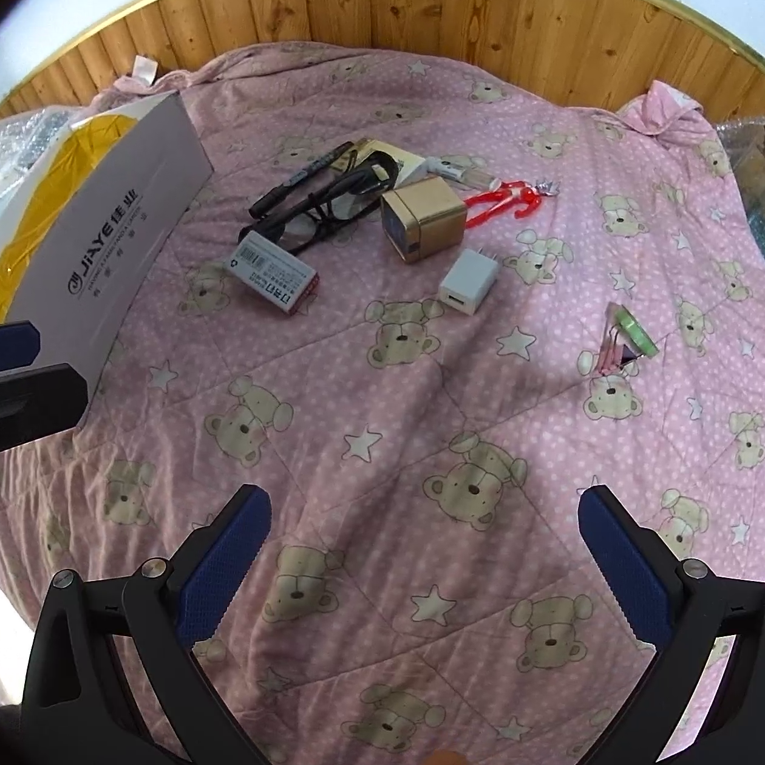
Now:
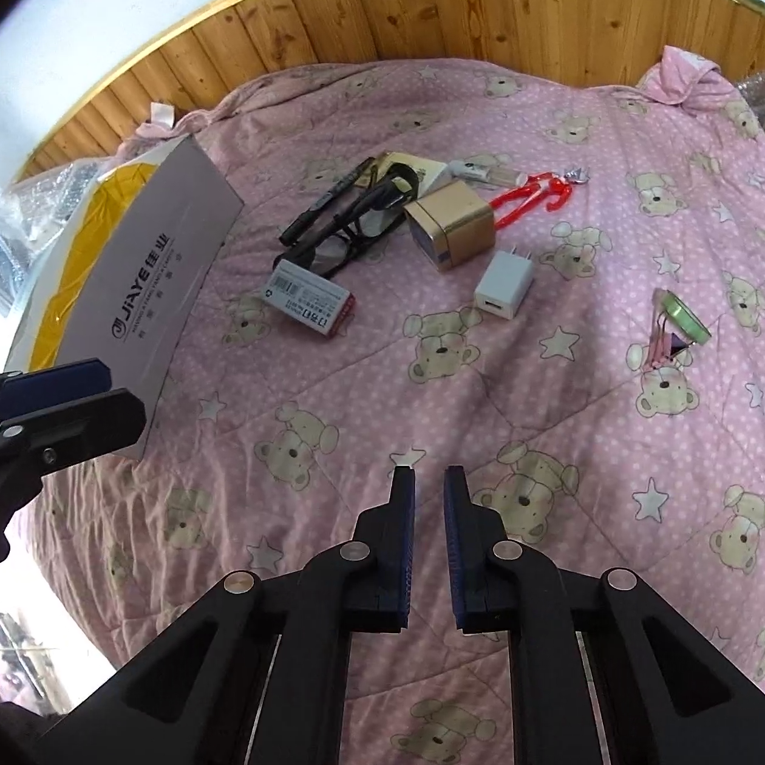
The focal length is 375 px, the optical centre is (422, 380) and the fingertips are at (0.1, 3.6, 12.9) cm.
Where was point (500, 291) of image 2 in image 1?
[464, 287]
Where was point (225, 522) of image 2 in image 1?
[170, 497]
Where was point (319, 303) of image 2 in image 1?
[284, 278]
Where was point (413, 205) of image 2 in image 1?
[390, 194]
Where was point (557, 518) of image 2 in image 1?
[505, 507]
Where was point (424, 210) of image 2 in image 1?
[401, 200]
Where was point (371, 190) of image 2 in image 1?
[349, 174]
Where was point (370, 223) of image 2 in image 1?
[341, 207]
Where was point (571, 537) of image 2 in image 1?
[518, 526]
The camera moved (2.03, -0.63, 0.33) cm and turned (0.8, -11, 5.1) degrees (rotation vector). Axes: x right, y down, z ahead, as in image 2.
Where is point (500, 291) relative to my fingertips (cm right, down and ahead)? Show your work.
In image 1: (464, 287)
Lens distortion: small
Corrected for the turn = (464, 287) rotated by (-0.8, 11, -5.1) degrees = (530, 282)
Disparity in x = 530 - 500 = 30 px
Pixels from centre = 530 - 422 = 108 px
Depth = (focal length * move right - pixels from centre * move ahead) / disparity = (375 * 2.03 - 108 * 0.33) / 30 = (761.25 - 35.64) / 30 = 725.61 / 30 = 24.2 cm
Right of the camera ≈ 5.2 cm
Down from the camera ≈ -5.9 cm
From the fingertips = (right, down, depth) - fingertips = (5.2, -5.9, 24.2) - (0.1, 3.6, 12.9) = (5.1, -9.5, 11.3) cm
Between the fingers? no
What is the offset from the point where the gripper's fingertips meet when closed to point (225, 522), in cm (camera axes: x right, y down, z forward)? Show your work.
In image 1: (170, 497)
Lens distortion: too large to triangulate
Estimated depth ≈ 24.4 cm
Right of the camera ≈ -15.1 cm
Down from the camera ≈ 10.9 cm
From the fingertips = (right, down, depth) - fingertips = (-15.1, 10.9, 24.4) - (0.1, 3.6, 12.9) = (-15.2, 7.3, 11.5) cm
Between the fingers? no
